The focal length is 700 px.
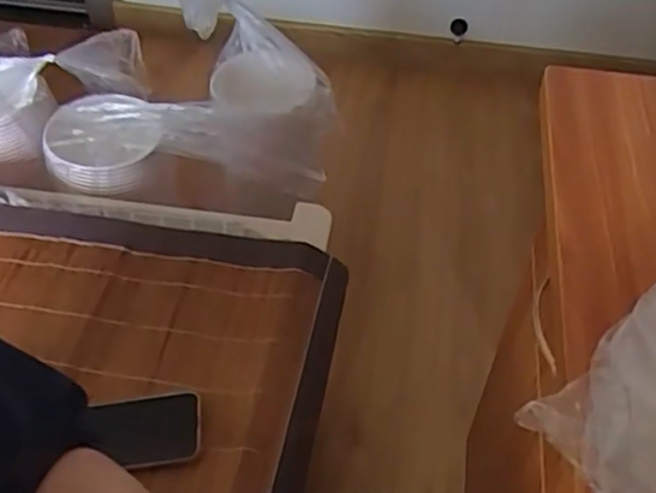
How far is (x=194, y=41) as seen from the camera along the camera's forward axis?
72.91 inches

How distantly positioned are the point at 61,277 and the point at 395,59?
1157 mm

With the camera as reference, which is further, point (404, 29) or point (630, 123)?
point (404, 29)

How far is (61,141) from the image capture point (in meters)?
0.973

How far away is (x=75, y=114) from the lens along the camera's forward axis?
1.008m

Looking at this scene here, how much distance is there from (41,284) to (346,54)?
1.183m

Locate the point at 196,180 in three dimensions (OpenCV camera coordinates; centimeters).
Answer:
(-21.0, -10.5, 112.6)

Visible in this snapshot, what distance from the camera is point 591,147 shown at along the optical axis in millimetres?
528

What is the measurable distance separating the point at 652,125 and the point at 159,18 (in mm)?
1559

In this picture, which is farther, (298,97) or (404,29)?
(404,29)

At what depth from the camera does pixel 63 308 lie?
0.812 metres

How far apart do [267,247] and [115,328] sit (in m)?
0.196

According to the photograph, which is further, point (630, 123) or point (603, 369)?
point (630, 123)

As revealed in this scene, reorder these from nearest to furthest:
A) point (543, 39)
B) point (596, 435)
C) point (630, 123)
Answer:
point (596, 435) < point (630, 123) < point (543, 39)

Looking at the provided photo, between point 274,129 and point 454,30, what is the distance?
851 millimetres

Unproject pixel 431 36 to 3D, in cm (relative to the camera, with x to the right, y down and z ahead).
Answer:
(25.8, -52.1, 170.7)

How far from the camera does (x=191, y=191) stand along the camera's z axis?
113.9 centimetres

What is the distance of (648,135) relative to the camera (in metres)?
0.519

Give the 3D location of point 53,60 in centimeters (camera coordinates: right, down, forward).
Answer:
(-42.7, -29.0, 110.3)

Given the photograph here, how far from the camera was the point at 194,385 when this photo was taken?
74.6 cm

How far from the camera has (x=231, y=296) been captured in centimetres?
80.7

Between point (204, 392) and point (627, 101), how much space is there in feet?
1.630

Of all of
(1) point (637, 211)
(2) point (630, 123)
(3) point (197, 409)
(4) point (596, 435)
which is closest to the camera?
(4) point (596, 435)
